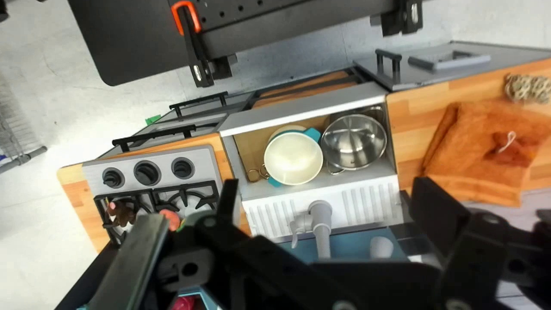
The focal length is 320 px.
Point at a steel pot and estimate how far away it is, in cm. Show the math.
Pixel: (354, 142)
Opposite edges: (348, 114), (359, 169)
Apparent span = √((359 − 348)² + (169 − 114)²) = 56 px
True span ≈ 11.8 cm
Depth = focal length × true span / apparent span = 320 × 11.8 / 56 = 67.4 cm
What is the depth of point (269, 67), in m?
1.13
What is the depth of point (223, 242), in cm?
9.9
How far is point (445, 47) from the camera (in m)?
0.95
